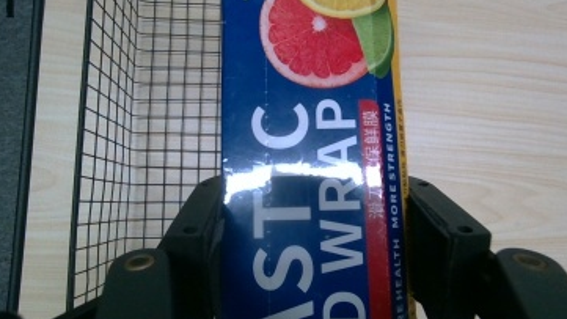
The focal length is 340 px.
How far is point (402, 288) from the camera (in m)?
0.074
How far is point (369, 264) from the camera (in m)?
0.075
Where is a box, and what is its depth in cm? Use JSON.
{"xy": [318, 305], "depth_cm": 7.3}
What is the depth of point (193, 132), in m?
0.261
